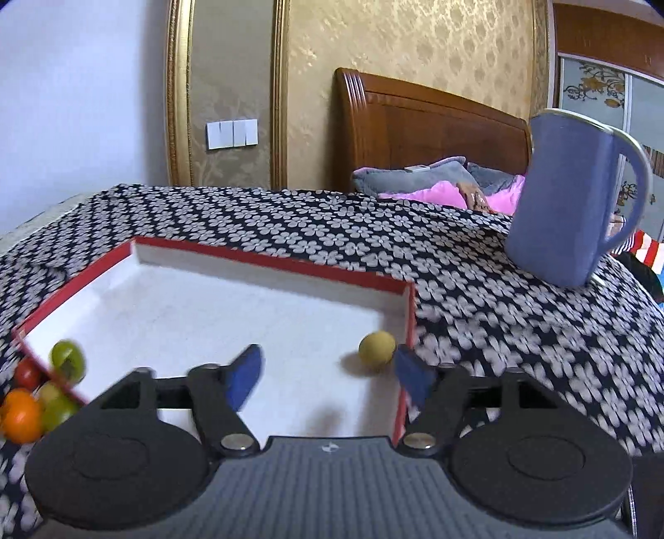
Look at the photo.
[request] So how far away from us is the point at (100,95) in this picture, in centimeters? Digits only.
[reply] 65.7
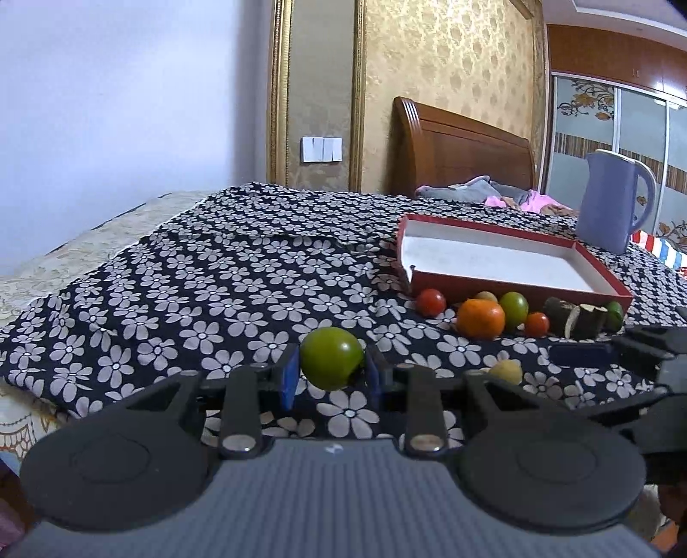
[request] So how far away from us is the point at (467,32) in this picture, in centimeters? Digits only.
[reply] 141.8
